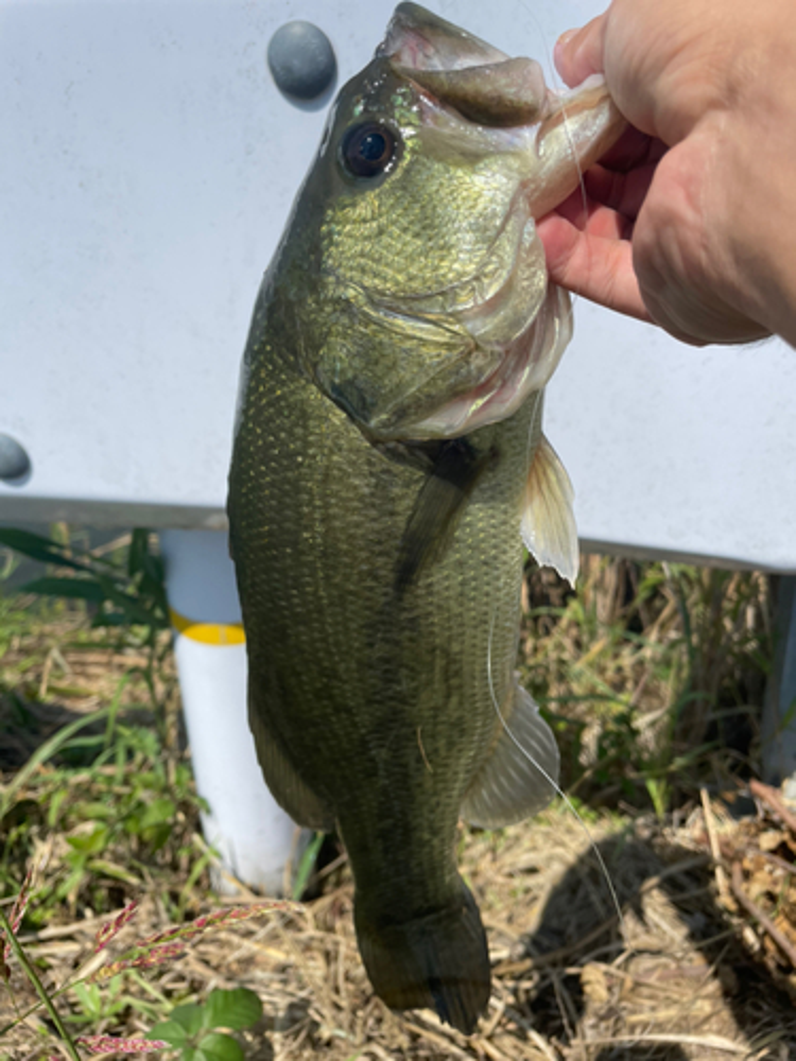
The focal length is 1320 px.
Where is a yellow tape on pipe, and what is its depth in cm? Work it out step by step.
Pixel: (209, 631)
Edges: (172, 622), (245, 637)
Size in pixels = sqrt((245 - 172)^2 + (637 - 622)^2) = 75 px
Actual size ≈ 6.5 cm
Distance = focal length * actual size / size in pixels = 1320 * 6.5 / 75 = 114.4 cm
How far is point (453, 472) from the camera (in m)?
0.85
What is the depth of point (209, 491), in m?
1.00
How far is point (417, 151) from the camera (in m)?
0.80
